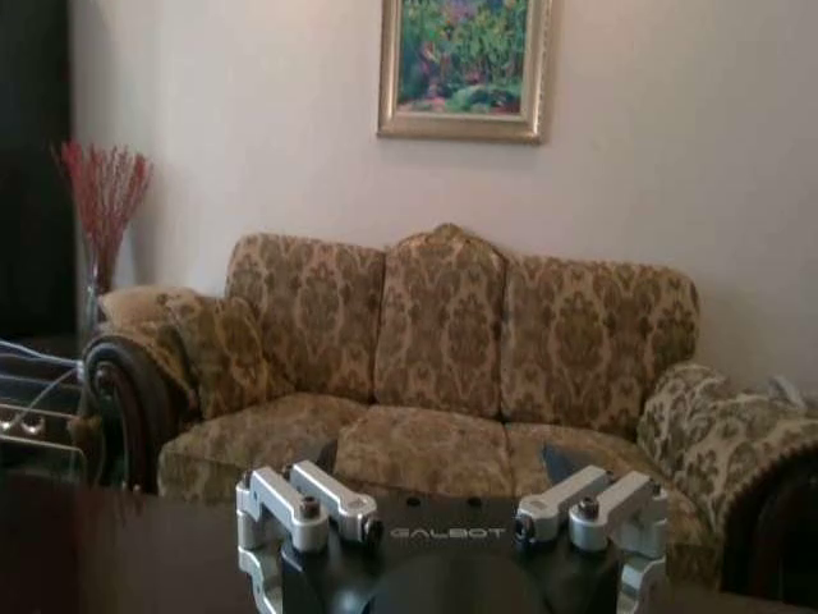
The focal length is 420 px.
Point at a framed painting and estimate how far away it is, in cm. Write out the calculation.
Location: (464, 63)
Opposite edges: (380, 64), (545, 71)
Span in the image = sqrt((545 - 380)^2 + (71 - 64)^2) = 165 px
Real span ≈ 78.9 cm
Depth = focal length * real span / span in the image = 420 * 78.9 / 165 = 200.8 cm
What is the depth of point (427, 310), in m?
1.78
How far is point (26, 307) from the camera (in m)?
2.17
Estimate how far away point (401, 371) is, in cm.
177.0
